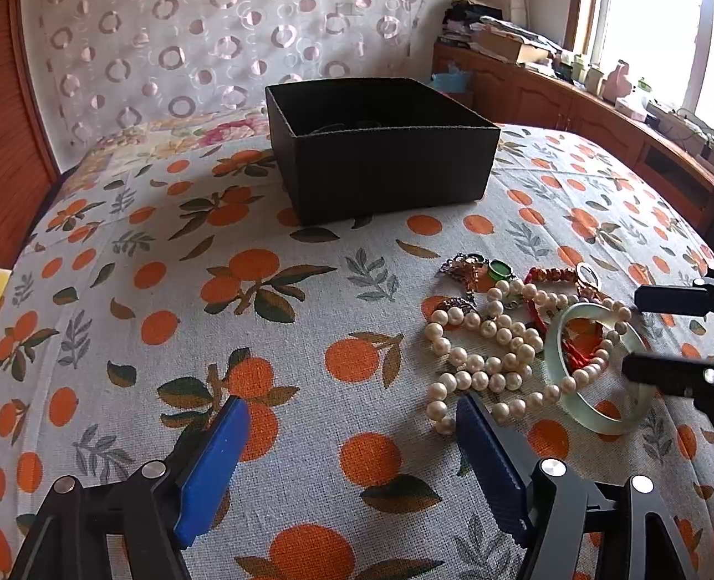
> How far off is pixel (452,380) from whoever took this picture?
126 mm
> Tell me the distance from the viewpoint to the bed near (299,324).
149 mm
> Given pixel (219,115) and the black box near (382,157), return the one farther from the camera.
Pixel (219,115)
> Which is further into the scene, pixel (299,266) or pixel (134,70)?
Pixel (134,70)
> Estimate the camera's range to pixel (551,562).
39 mm
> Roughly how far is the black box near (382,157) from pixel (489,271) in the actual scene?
83 mm
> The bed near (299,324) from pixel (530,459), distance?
108 mm
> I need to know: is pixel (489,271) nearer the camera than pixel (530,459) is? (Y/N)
N
